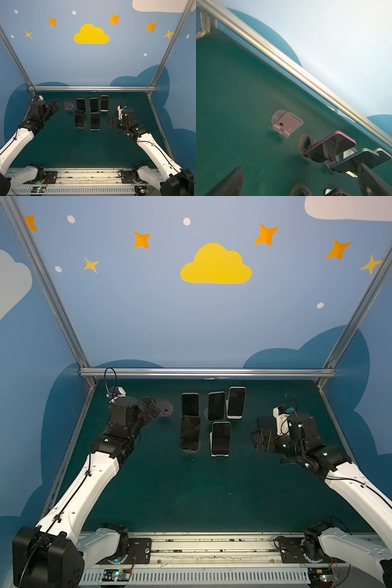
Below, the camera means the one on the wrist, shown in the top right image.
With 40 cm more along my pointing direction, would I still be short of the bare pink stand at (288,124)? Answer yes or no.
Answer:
No.
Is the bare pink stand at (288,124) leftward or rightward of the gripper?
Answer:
left
